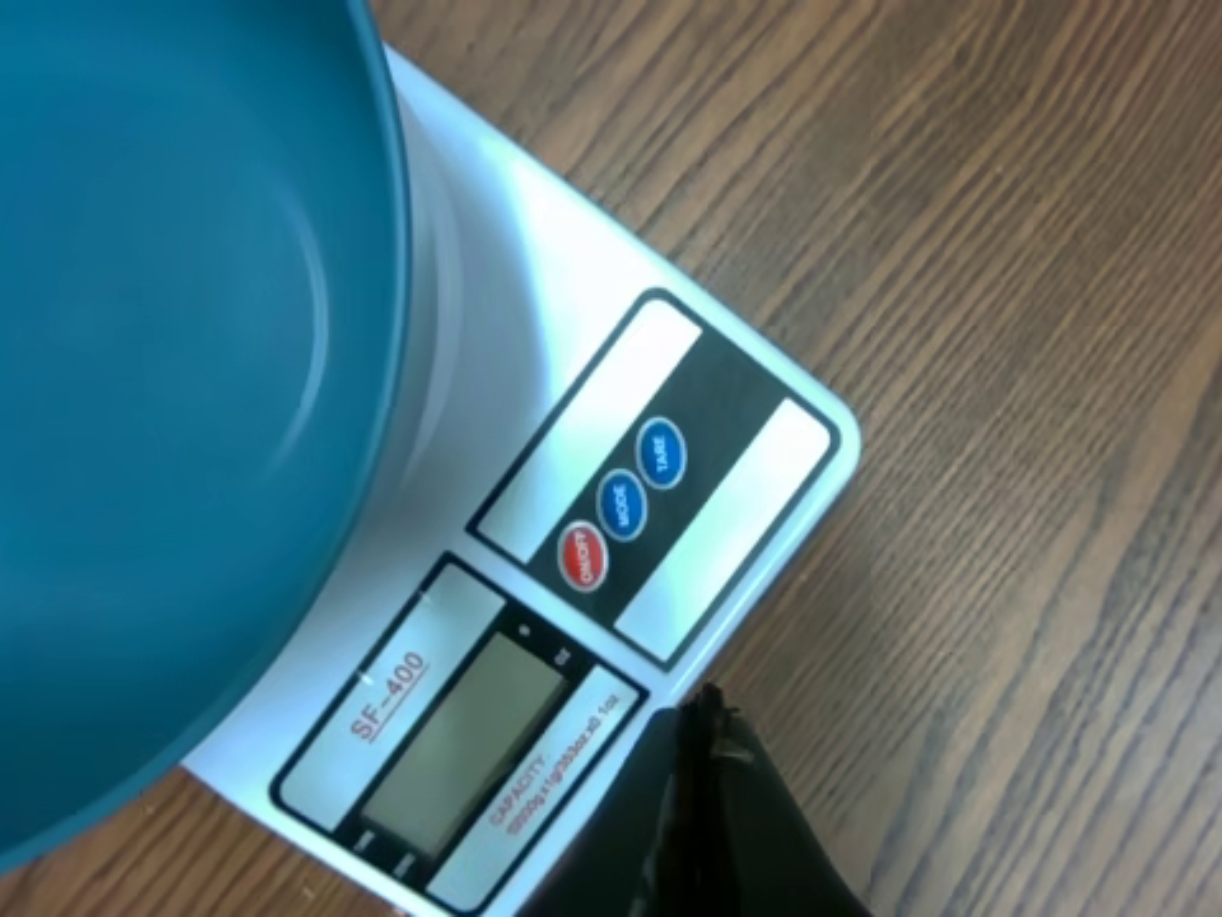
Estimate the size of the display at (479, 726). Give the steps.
Actual span ≈ 5.1 cm
Opposite edges: (397, 836), (533, 655)
Apparent span = √((533 − 397)² + (836 − 655)²) = 226 px
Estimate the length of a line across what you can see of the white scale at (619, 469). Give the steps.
Actual span ≈ 15.1 cm
Opposite edges: (220, 793), (637, 243)
Apparent span = √((637 − 220)² + (793 − 243)²) = 690 px
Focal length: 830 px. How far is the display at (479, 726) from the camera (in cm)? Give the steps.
Depth = focal length × actual span / apparent span = 830 × 5.1 / 226 = 18.7 cm
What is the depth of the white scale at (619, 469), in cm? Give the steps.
Depth = focal length × actual span / apparent span = 830 × 15.1 / 690 = 18.2 cm
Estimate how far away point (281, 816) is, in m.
0.181
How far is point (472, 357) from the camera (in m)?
0.177
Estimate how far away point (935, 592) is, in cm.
20.3
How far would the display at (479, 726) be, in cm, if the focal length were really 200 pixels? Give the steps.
Depth = focal length × actual span / apparent span = 200 × 5.1 / 226 = 4.5 cm
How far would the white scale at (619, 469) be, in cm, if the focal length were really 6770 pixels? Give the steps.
Depth = focal length × actual span / apparent span = 6770 × 15.1 / 690 = 148.2 cm
